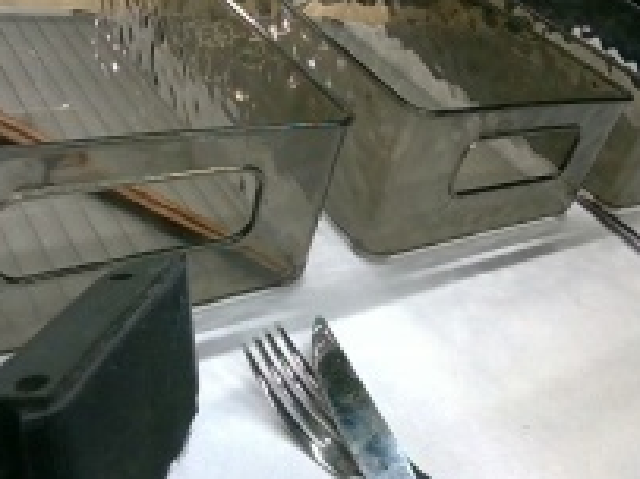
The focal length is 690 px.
* **depth gap the chopstick located at (11, 124) vs the surface at (285, 404):** 8.4 cm.
* **depth order the surface at (285, 190) vs the surface at (174, 26) - farther:** The surface at (174, 26).
* **measured depth of the surface at (480, 360):** 27.0 cm.
* **distance between the chopstick located at (11, 124) and the surface at (285, 190):** 14.3 cm.
* **the surface at (587, 234) depth (from camera):** 37.0 cm.
* **camera-to-surface at (420, 345) distance:** 27.0 cm.
* **the surface at (130, 121) camera depth:** 35.0 cm.
* **measured distance the surface at (285, 404) to the surface at (174, 26):** 20.5 cm.
